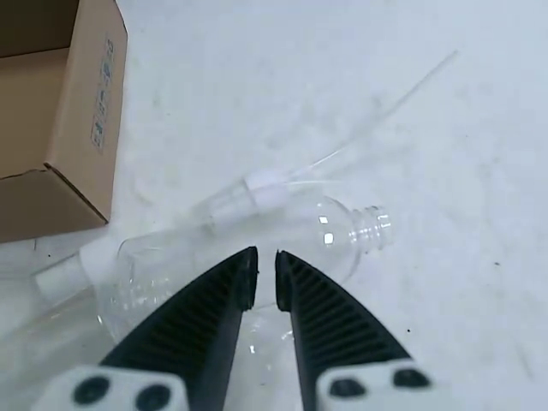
In this photo, of the box seen at x=82, y=129 and the spot at x=317, y=66, the one closer to the camera is the box seen at x=82, y=129.
The real-world distance between the uncapped bottle seen at x=338, y=227 and the spot at x=423, y=217 is approximately 45 mm.
The distance from the camera to the spot at x=131, y=135 is 239 mm.
As far as I can tell, the uncapped bottle seen at x=338, y=227 is 202 mm from the camera.
The spot at x=275, y=321 sits 179 mm from the camera.
